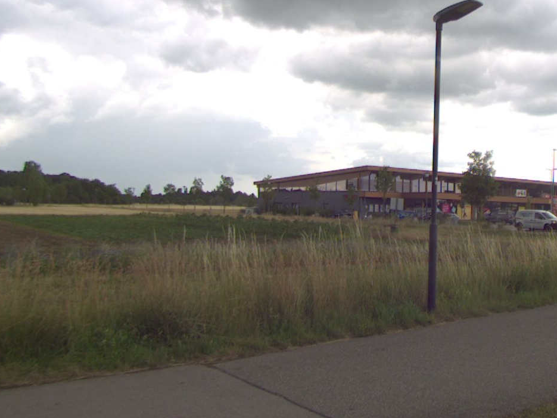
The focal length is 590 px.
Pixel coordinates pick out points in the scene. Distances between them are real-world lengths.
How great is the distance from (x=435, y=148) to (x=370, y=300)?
7.26ft

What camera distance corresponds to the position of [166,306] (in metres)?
6.48

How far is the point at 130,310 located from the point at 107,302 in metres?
0.31

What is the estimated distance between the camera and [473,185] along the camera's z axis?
52890 millimetres

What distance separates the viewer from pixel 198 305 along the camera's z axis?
22.2 ft

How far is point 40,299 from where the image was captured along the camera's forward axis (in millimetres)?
6220

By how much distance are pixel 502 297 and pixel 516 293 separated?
1.04 ft

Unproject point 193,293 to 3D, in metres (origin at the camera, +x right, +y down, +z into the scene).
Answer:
(-0.95, 0.95, 7.10)

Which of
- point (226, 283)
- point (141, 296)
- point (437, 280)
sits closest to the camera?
point (141, 296)

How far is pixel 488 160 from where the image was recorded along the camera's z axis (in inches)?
2110

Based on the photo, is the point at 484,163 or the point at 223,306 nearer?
the point at 223,306

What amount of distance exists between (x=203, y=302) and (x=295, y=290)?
4.05 ft

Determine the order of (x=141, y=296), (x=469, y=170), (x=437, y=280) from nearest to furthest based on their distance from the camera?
(x=141, y=296), (x=437, y=280), (x=469, y=170)

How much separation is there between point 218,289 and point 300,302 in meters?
1.13

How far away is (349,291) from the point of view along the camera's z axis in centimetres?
810

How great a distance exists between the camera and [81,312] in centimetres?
639

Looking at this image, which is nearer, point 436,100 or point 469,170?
point 436,100

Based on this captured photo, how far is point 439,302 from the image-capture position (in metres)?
8.19

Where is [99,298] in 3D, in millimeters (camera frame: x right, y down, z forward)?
(-1879, 924, 6685)

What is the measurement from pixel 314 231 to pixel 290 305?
30.2 meters

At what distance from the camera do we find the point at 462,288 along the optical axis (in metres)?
8.89

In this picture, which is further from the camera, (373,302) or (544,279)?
(544,279)

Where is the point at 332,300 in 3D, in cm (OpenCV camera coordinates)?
(71, 115, 771)
